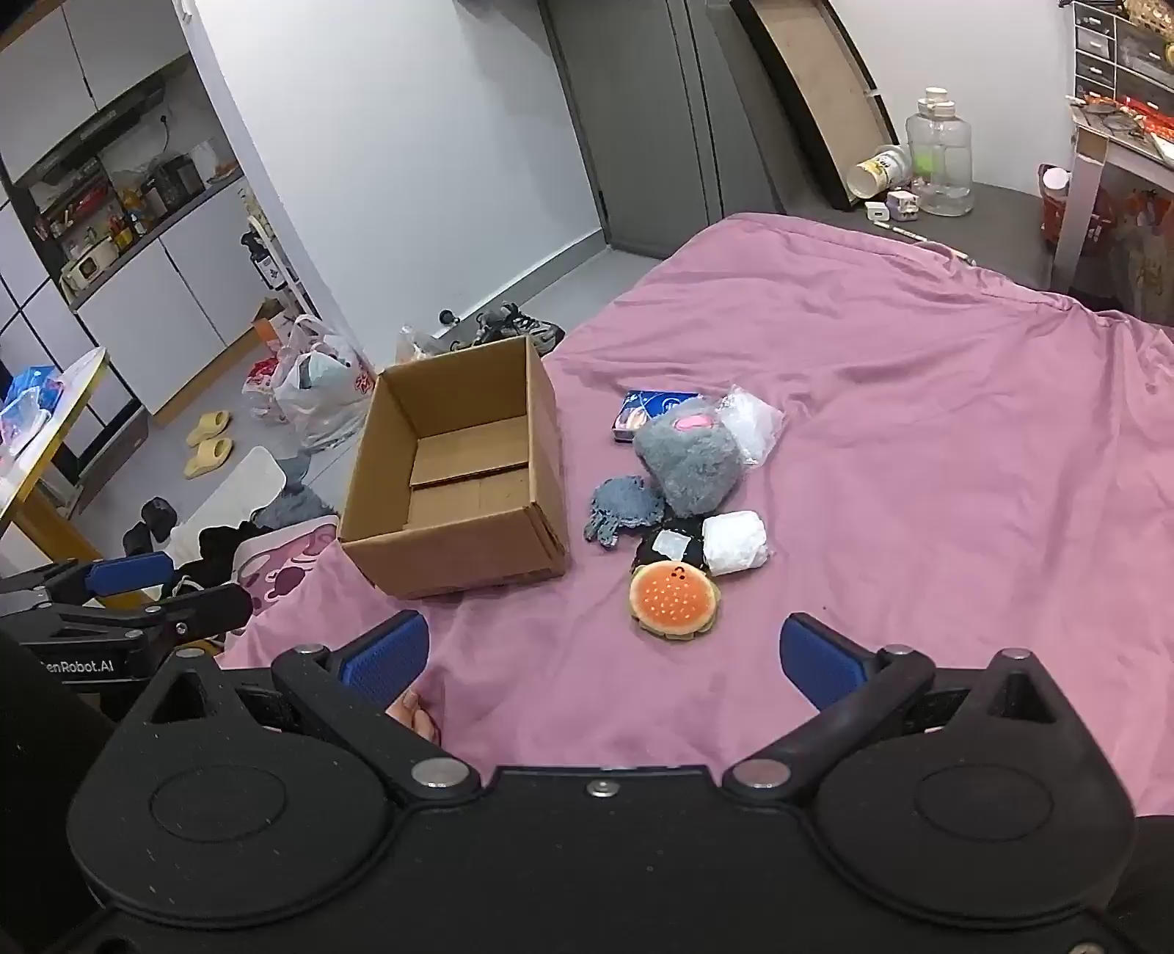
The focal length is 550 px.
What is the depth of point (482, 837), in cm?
4.5
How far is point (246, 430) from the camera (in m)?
1.63
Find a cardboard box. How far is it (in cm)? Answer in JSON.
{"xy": [454, 501], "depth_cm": 50.2}
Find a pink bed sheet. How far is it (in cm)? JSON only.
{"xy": [963, 492], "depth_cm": 36.8}
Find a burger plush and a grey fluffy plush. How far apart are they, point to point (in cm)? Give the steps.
Burger plush: pixel (674, 597), depth ≈ 36.1 cm
Grey fluffy plush: pixel (695, 465), depth ≈ 38.3 cm
Offset across the image ≈ 9.1 cm
Depth offset = 38.3 − 36.1 = 2.2 cm
Straight-line distance = √(offset across the image² + depth offset²) = √(9.1² + 2.2²) = 9.4 cm
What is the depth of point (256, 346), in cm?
207.0
